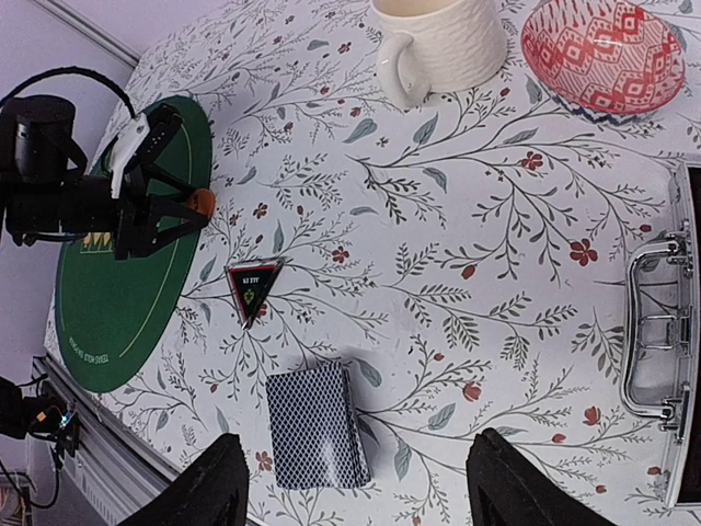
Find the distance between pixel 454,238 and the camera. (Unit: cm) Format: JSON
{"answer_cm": 25.5}

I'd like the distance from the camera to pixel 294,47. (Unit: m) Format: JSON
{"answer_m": 0.404}

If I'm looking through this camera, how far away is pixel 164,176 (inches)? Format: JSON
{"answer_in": 14.3}

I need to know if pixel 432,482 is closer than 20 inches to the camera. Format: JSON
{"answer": true}

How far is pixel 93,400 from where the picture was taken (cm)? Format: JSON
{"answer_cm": 42.5}

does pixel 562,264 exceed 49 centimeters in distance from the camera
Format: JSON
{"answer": false}

